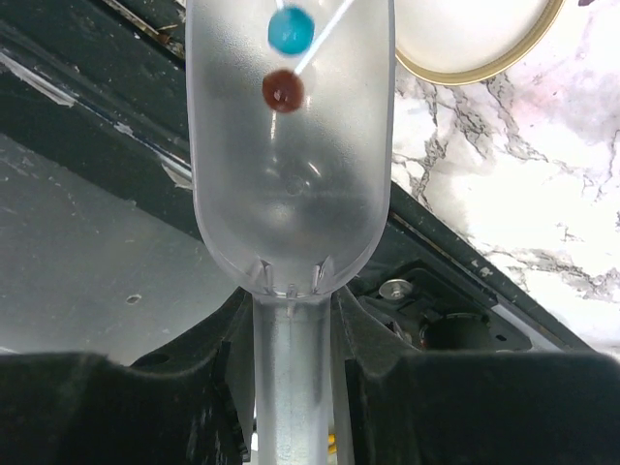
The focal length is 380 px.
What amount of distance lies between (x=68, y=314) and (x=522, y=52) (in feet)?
1.613

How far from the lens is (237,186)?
110mm

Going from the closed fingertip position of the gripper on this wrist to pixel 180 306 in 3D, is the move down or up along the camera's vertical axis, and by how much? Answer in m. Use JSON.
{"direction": "down", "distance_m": 0.056}

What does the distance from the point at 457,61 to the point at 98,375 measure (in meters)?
0.226

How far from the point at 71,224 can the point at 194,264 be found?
10.7 centimetres

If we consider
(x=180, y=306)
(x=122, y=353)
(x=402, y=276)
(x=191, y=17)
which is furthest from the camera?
(x=122, y=353)

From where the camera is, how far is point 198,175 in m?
0.110

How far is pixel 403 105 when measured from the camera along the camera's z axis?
0.228 m

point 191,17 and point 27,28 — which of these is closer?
point 191,17

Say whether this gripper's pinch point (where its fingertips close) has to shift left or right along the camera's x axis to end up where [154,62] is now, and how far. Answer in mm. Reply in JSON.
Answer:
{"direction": "left", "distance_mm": 87}

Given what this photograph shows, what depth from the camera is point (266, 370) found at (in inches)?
4.73

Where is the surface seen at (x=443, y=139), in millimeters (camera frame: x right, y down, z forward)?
(84, -62, 243)

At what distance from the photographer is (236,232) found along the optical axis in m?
0.112

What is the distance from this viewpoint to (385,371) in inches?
1.58

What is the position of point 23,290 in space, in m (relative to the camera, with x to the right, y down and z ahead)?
(-0.309, 0.059, 0.401)

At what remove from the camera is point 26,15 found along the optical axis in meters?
0.205

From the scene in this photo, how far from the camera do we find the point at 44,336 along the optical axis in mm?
474

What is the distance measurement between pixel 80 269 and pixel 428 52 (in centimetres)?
35.6

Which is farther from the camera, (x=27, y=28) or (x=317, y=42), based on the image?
(x=27, y=28)

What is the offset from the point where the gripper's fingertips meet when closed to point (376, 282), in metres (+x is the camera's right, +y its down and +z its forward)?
(0.065, 0.024, 0.204)

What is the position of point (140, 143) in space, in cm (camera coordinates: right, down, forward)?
(-11.7, -6.2, 25.6)

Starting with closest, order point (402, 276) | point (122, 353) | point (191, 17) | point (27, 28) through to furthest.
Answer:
point (191, 17)
point (27, 28)
point (402, 276)
point (122, 353)

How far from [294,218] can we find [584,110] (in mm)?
212

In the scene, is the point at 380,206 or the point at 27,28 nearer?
the point at 380,206

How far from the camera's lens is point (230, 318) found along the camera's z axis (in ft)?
0.327

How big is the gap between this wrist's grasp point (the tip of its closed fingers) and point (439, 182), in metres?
0.163

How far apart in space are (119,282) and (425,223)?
298mm
